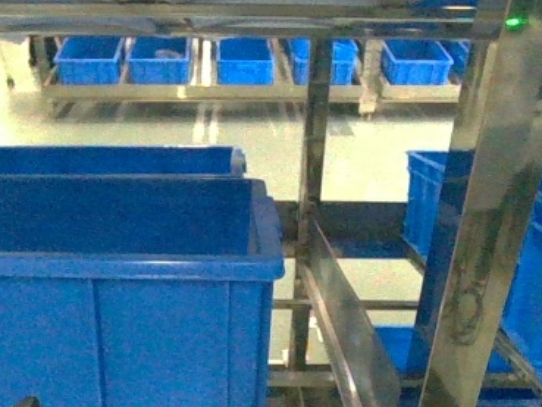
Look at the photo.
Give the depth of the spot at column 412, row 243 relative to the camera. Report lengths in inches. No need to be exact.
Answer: About 43 in.
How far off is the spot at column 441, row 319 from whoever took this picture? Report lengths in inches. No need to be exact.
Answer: Looks like 14 in.
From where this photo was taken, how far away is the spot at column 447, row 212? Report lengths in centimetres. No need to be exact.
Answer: Estimated at 34 cm.
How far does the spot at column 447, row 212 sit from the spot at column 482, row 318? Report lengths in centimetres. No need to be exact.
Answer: Roughly 7 cm.
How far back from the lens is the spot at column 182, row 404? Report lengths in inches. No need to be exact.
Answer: 18 in or so.
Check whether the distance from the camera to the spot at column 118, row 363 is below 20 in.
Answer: Yes
